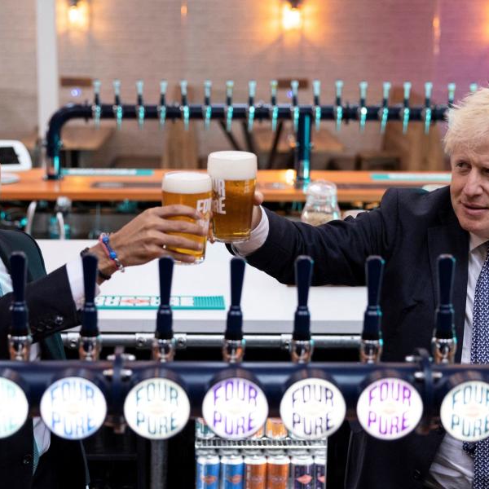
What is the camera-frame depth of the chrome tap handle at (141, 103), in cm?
518.8
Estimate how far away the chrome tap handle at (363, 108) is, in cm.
530.9
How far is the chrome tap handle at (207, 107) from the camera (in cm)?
527.7
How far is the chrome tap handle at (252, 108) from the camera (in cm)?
527.0
